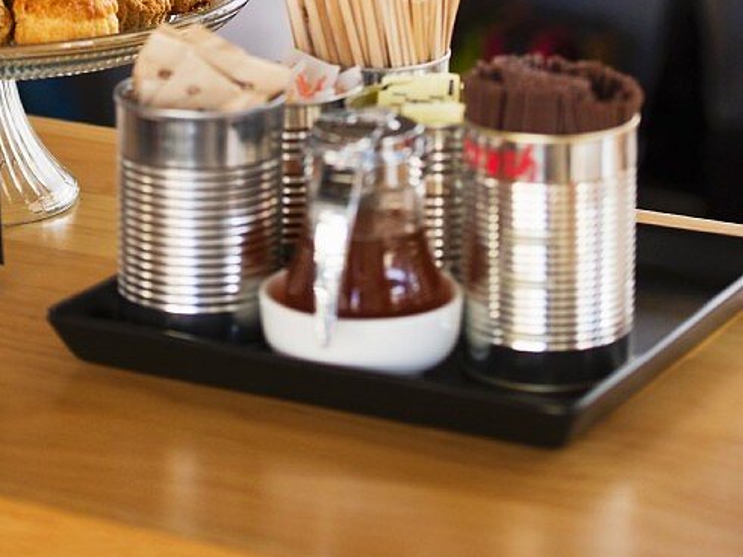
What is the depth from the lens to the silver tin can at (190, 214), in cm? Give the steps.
Edges: (187, 111), (187, 321)
Physical size across the view: about 9.5 cm
Apparent size = 321 - 111 = 210 px
Focal length: about 3970 px
Distance = focal length * physical size / apparent size = 3970 * 9.5 / 210 = 179.6 cm
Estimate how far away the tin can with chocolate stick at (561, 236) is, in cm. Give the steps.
Edges: (549, 136), (549, 386)
Physical size across the view: about 11.0 cm
Apparent size = 386 - 136 = 250 px
Distance = focal length * physical size / apparent size = 3970 * 11.0 / 250 = 174.7 cm
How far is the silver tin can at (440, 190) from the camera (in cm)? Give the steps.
Edges: (451, 124), (447, 274)
Physical size across the view: about 6.7 cm
Apparent size = sqrt((451 - 447)^2 + (274 - 124)^2) = 150 px
Distance = focal length * physical size / apparent size = 3970 * 6.7 / 150 = 177.3 cm
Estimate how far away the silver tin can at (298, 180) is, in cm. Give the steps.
Edges: (308, 102), (283, 256)
Physical size across the view: about 7.1 cm
Apparent size = sqrt((308 - 283)^2 + (256 - 102)^2) = 156 px
Distance = focal length * physical size / apparent size = 3970 * 7.1 / 156 = 180.7 cm
